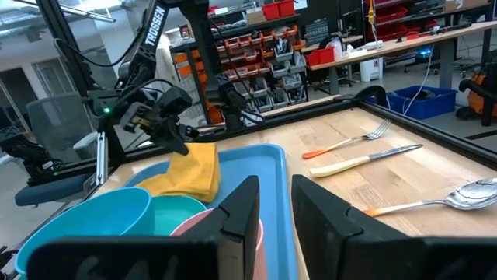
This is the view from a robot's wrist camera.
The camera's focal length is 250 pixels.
If the image were flipped only top to bottom, which side of the handle at (323, 171) would the shiny metal spoon at (475, 195) be on, right or left?
A. right B. left
A
To get the handle at (323, 171) sliding toward the shiny metal spoon at (475, 195), which side of it do I hit, left or right, camera view?
A. right B. left
B
